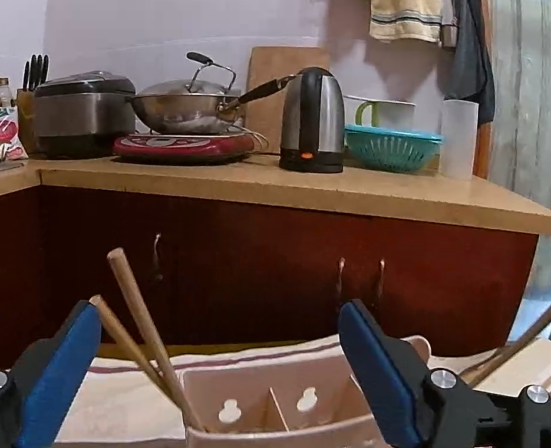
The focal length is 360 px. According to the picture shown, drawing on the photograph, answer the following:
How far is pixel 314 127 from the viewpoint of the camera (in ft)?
2.409

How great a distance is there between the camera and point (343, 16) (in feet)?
3.362

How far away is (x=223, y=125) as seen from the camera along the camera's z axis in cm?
88.3

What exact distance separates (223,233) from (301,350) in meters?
0.269

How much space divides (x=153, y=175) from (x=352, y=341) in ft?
2.026

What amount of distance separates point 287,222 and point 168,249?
0.798 feet

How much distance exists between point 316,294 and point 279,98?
647 millimetres

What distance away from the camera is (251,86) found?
3.596 ft

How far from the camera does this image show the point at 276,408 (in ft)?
0.739

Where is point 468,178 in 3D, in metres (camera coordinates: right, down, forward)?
(0.536, -0.116, 0.895)

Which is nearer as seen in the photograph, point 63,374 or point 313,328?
point 63,374

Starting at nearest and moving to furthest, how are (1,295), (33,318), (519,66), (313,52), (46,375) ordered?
(46,375), (1,295), (33,318), (313,52), (519,66)

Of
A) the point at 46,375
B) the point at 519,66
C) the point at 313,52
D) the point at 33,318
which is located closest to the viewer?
the point at 46,375

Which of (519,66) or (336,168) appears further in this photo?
(519,66)

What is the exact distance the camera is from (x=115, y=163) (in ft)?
2.571

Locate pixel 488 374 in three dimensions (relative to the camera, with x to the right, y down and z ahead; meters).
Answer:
(0.304, 0.208, 0.414)

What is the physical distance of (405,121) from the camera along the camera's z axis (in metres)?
0.911

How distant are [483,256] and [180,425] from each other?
0.574 meters

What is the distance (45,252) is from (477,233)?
0.933 m

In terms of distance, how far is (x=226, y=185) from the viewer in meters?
0.633

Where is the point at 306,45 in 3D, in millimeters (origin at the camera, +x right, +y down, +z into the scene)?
(114, -570, 1070)

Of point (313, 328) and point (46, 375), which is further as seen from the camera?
point (313, 328)

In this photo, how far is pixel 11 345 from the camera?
2.059 feet
